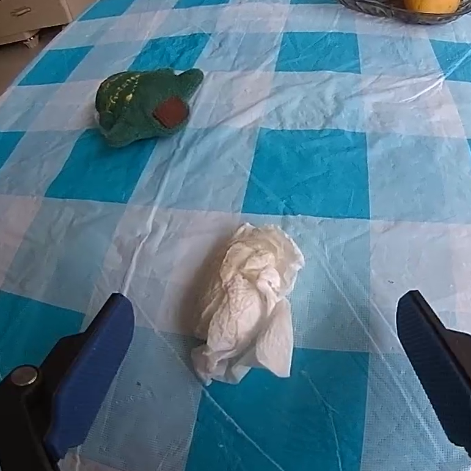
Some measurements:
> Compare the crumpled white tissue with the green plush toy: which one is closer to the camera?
The crumpled white tissue, it seems.
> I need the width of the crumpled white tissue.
It's about 2.9 cm across.
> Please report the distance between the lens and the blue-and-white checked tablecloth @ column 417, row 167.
I'd say 16.7 cm.
